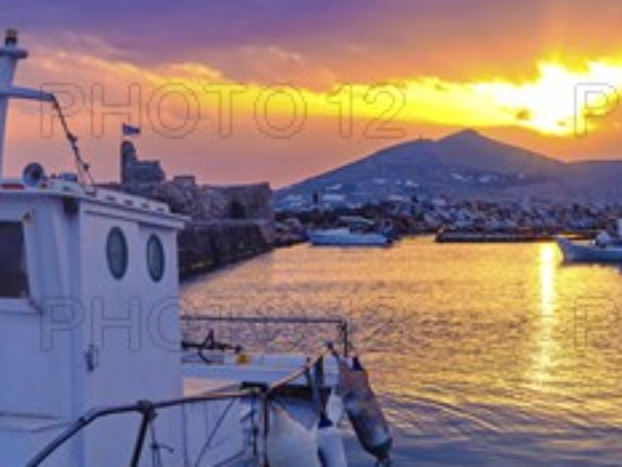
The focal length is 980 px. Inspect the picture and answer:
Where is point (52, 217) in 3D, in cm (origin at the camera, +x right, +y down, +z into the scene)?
(-217, -13, 817)

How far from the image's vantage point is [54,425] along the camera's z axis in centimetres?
787

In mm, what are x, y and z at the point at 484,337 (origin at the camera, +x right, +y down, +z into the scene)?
(5487, 3287, 31309)

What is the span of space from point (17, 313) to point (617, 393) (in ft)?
53.1

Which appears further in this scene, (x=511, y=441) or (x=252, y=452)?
(x=511, y=441)

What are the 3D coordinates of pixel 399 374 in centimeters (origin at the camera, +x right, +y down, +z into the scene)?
(217, 350, 2451)

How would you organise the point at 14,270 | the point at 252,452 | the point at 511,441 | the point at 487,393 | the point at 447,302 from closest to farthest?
the point at 14,270, the point at 252,452, the point at 511,441, the point at 487,393, the point at 447,302

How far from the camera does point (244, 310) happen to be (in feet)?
138

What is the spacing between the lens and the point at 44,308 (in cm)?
820

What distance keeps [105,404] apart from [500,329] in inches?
1028

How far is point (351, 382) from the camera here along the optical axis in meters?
15.1

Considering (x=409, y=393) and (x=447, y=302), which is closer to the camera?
(x=409, y=393)

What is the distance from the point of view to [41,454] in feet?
23.0

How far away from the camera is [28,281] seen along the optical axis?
8.24m

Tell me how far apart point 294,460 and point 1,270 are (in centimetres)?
376

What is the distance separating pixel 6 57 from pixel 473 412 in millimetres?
13287

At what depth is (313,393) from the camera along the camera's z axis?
45.2 ft

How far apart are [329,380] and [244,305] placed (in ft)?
97.5

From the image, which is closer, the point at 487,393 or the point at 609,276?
the point at 487,393

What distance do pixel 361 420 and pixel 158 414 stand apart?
600 cm

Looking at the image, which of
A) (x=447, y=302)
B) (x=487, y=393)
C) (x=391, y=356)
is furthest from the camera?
(x=447, y=302)

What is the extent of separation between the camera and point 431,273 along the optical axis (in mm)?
62818

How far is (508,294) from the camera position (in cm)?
4743
